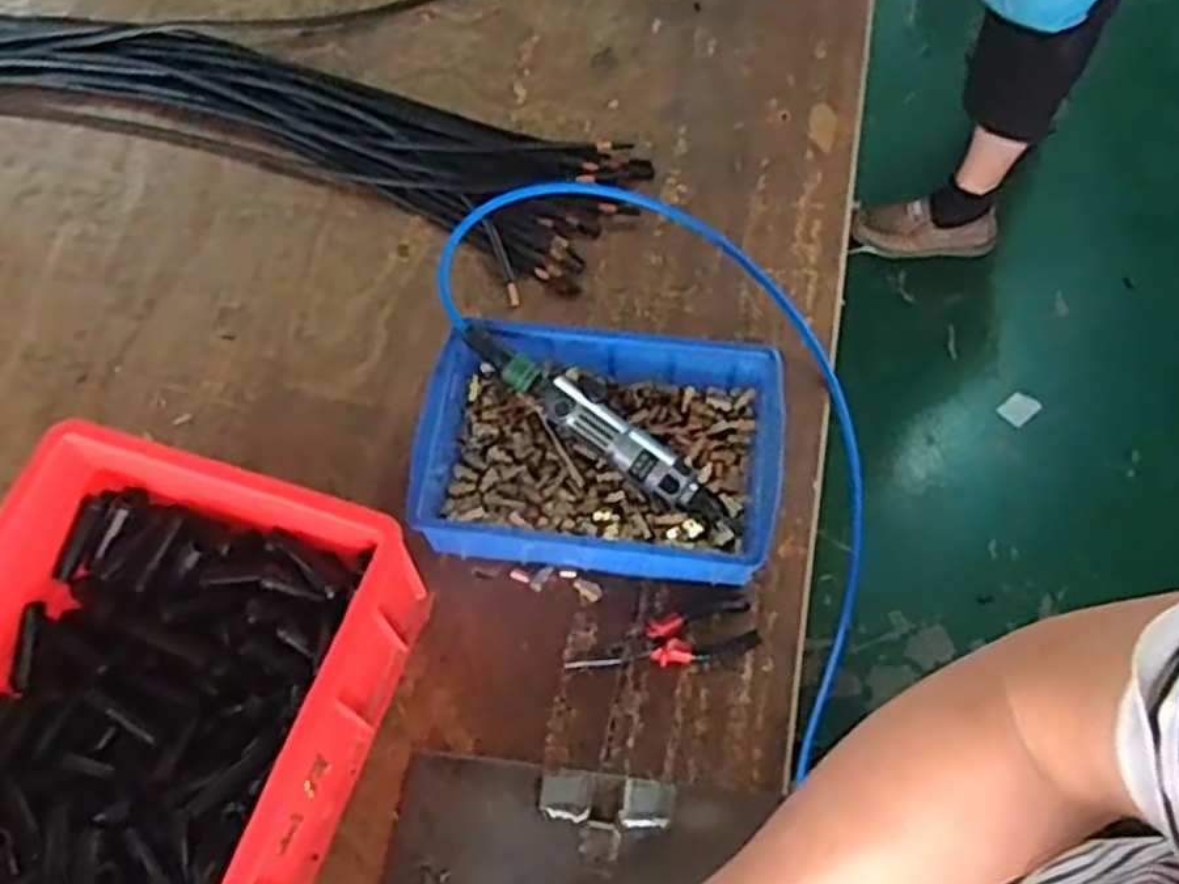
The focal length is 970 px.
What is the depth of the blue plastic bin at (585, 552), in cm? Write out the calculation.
Endpoints: (413, 437), (784, 471)
Real span ≈ 32.7 cm
Apparent span = √((784 - 413)² + (471 - 437)²) = 373 px
Depth = focal length × real span / apparent span = 970 × 32.7 / 373 = 85.0 cm
